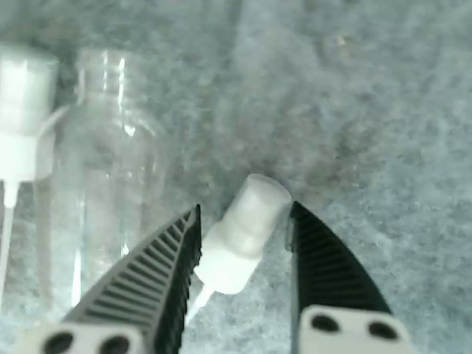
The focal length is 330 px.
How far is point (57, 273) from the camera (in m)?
0.161
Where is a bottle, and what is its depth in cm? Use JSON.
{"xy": [112, 158], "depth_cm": 13.3}
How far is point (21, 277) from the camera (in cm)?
16.3
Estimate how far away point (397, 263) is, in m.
0.142
